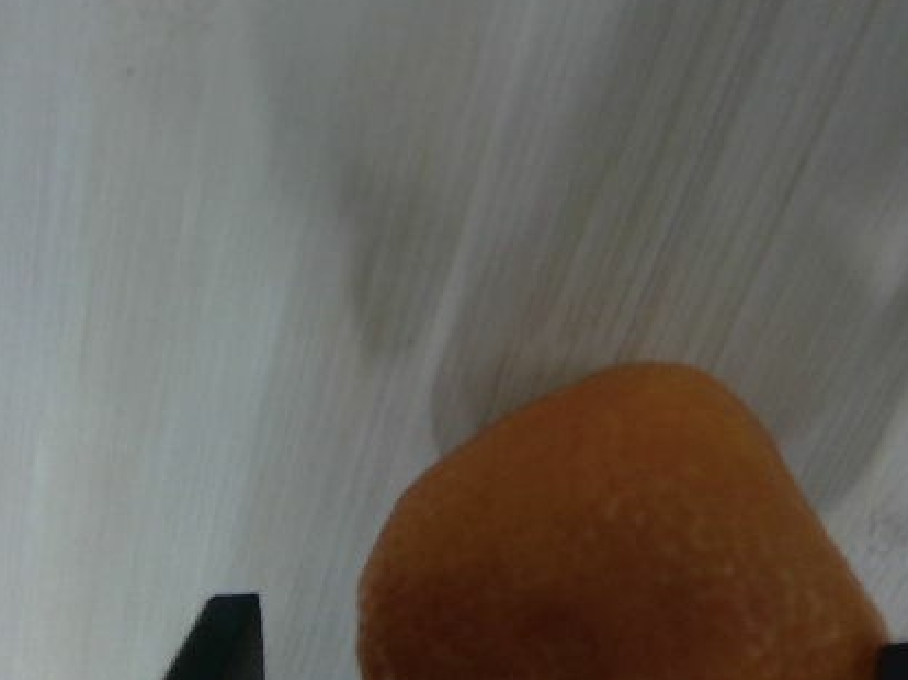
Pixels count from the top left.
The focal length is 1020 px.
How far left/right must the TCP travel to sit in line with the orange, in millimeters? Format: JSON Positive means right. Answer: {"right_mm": 6}
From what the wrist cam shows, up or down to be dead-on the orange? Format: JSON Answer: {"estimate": "up"}
